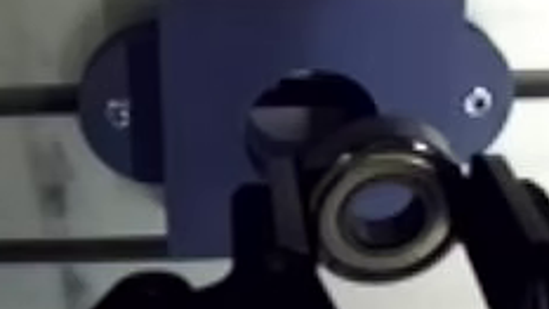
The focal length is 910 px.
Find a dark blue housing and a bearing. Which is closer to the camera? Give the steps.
Dark blue housing: at (314, 53), depth ≈ 21.9 cm
Bearing: at (382, 204), depth ≈ 18.3 cm
Compare the depths: 18.3 < 21.9
Answer: bearing
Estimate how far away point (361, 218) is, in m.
0.182
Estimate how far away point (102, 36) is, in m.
0.240
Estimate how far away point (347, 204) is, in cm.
17.7
